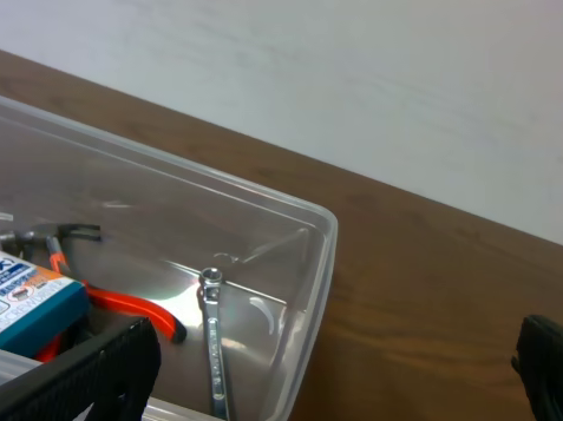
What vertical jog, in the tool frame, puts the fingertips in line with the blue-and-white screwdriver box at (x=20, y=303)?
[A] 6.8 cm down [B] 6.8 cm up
A
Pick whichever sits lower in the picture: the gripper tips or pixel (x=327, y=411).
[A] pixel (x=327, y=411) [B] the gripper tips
A
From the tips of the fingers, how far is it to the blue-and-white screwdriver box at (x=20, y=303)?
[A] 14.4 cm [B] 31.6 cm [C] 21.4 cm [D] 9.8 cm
C
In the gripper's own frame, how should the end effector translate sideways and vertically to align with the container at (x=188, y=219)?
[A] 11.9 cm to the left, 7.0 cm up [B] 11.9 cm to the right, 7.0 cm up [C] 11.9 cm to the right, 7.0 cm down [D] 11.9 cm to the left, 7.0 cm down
D
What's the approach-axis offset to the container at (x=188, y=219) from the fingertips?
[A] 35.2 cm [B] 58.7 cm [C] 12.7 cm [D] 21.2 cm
D
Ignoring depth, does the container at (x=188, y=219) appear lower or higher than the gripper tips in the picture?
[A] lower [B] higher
B
